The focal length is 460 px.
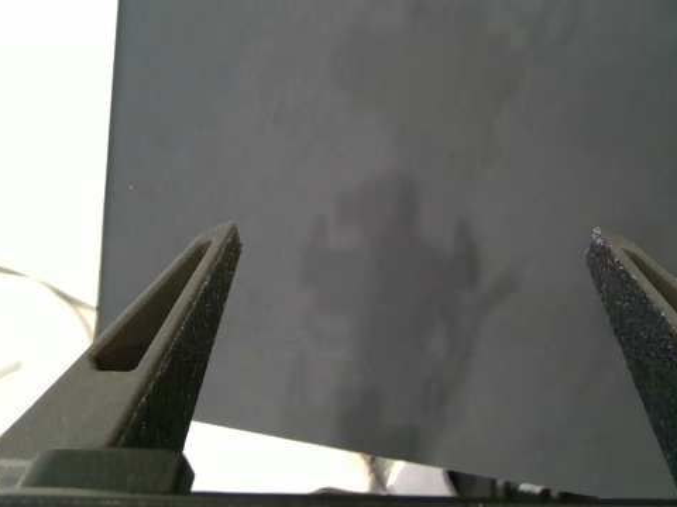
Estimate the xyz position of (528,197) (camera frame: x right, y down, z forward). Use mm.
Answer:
(143, -42, 334)

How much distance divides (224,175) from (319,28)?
130 mm

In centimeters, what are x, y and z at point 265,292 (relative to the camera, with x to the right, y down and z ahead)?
(-5.7, 3.1, 37.3)

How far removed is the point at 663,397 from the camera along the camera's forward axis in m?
0.086

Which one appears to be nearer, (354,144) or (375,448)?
(354,144)

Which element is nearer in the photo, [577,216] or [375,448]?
[577,216]

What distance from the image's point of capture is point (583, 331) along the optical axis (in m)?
0.344

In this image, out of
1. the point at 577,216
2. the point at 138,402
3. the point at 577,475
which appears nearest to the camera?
the point at 138,402

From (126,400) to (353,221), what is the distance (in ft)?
0.948

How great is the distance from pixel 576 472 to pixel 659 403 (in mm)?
338

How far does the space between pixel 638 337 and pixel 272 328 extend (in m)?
0.308

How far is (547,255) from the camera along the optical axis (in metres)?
0.339

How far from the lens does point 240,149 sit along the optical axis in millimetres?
356

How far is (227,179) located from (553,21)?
26.7 centimetres

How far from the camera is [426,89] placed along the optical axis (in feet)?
1.090

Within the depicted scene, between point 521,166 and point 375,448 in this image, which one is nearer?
point 521,166

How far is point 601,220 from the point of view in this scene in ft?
1.081

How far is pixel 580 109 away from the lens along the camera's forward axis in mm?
320

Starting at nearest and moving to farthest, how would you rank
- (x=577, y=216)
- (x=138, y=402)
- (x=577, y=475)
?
(x=138, y=402), (x=577, y=216), (x=577, y=475)

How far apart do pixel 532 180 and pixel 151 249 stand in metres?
0.302

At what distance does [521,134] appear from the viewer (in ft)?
1.077

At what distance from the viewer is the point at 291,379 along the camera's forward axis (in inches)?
15.05

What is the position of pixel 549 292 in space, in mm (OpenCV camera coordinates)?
(164, 30, 343)
